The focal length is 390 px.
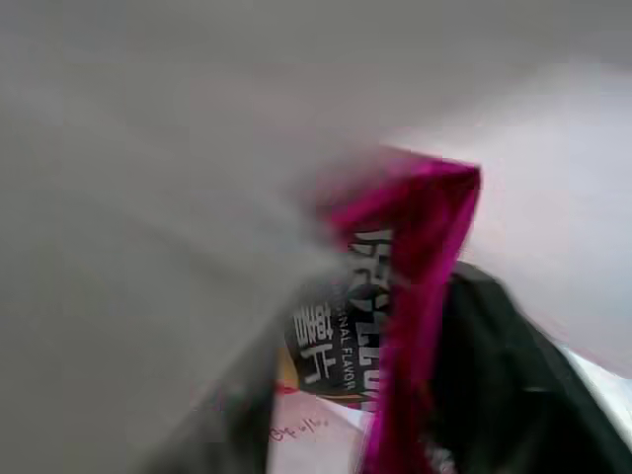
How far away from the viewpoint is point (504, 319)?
0.06 m

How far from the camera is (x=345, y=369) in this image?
9.0 centimetres

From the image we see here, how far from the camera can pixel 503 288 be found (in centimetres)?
6.8

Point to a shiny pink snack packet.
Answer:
[415,257]

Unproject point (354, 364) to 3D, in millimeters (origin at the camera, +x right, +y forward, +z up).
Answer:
(10, 88, -29)

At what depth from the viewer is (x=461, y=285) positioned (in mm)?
67

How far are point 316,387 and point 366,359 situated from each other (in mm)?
18

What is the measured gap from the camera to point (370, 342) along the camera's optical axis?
0.279ft

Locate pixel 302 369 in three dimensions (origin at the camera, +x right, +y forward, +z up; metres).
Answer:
(-0.002, 0.096, -0.033)

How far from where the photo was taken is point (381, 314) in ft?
0.27

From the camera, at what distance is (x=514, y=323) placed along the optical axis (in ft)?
0.21

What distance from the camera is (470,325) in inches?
2.50
